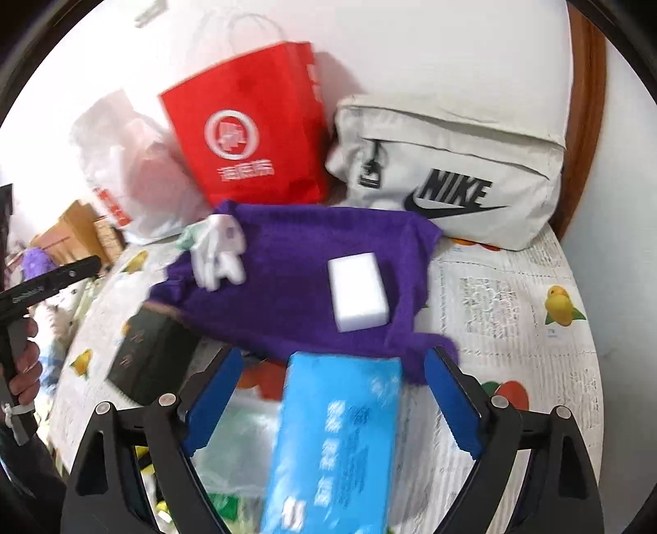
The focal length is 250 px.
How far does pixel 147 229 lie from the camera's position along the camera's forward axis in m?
0.382

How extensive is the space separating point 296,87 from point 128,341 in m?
0.375

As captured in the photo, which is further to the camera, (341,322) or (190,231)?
(190,231)

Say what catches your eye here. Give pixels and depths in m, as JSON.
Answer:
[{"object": "blue tissue pack", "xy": [337, 444], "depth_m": 0.145}, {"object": "grey Nike bag", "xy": [452, 173], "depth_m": 0.262}]

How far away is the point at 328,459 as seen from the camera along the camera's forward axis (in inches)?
5.47

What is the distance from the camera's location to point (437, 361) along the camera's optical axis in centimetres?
10.0

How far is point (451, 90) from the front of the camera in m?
0.299

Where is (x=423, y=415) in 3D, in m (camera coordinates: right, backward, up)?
(0.082, -0.196, -0.123)

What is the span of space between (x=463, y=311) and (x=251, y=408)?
0.250 metres

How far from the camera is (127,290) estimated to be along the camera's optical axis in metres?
0.366

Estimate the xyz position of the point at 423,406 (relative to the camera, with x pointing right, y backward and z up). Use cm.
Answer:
(8.3, -20.2, -11.6)

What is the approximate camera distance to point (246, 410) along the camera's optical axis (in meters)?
0.222

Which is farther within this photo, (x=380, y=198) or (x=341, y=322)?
(x=380, y=198)

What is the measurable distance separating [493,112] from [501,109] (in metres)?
0.121

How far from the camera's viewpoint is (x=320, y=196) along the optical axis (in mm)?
388

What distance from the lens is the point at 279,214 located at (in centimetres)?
37.2

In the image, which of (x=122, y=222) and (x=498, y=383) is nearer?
(x=498, y=383)

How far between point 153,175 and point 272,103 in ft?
0.831
